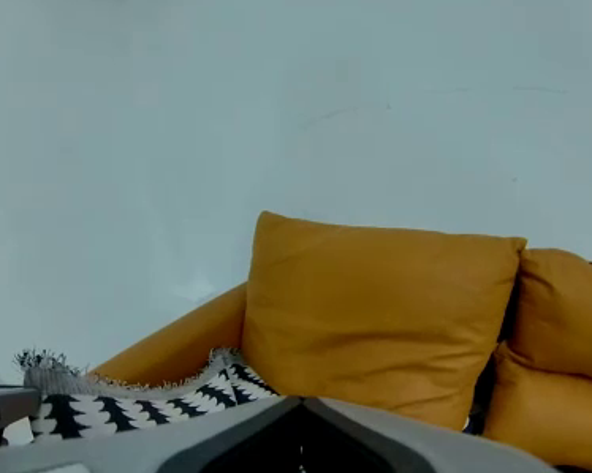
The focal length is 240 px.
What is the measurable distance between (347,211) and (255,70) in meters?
0.46

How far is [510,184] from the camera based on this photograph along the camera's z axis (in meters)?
0.34

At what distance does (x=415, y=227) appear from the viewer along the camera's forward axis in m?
0.47

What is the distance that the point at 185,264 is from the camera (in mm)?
1110

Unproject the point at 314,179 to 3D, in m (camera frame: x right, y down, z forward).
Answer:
(0.043, -0.140, 0.588)

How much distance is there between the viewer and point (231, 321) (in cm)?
54.5

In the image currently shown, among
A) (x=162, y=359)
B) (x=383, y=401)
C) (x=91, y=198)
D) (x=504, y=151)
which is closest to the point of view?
(x=383, y=401)

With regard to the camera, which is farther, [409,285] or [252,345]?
[252,345]

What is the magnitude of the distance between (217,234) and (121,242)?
1.487 feet

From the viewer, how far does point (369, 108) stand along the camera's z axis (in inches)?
18.49

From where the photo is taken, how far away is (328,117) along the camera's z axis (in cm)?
52.9

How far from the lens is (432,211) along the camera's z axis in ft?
1.44

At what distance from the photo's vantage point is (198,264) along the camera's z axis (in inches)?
40.84

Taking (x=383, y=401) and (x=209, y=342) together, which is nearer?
(x=383, y=401)

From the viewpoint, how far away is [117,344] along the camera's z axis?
86.1 cm

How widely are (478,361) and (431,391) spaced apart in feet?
0.26

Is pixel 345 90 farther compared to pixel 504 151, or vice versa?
pixel 345 90

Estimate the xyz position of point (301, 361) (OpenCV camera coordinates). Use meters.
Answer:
(0.009, 0.220, 0.386)

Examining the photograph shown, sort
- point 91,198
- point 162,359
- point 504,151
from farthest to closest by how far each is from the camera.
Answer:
point 91,198, point 162,359, point 504,151

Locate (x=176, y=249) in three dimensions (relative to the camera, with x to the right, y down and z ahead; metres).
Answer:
(-0.584, 0.049, 1.117)

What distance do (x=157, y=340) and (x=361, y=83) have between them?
69.3cm

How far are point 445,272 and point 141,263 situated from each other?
1.13 m

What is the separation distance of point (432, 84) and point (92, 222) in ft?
3.82
